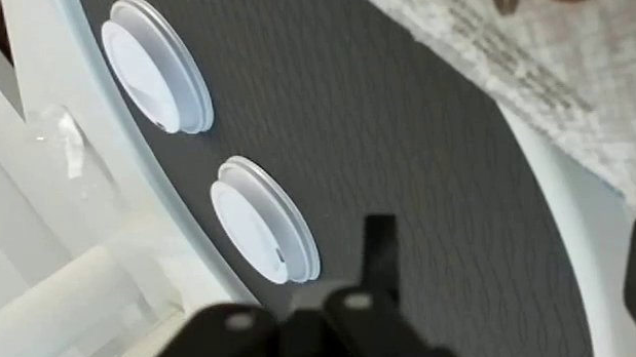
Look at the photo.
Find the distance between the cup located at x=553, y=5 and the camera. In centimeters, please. Relative to the camera, the cup located at x=553, y=5 sits at a depth of 14.3 cm.
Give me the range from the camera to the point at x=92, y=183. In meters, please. The estimated depth of the point at x=92, y=183 from the camera is 0.981 m.
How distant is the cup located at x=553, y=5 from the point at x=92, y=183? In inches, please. In the real scene, the point at x=92, y=183 and the cup located at x=553, y=5 are separated by 35.5 in, point to point.
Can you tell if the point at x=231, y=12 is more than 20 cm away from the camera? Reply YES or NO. YES
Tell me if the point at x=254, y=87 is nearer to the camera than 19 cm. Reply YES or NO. NO
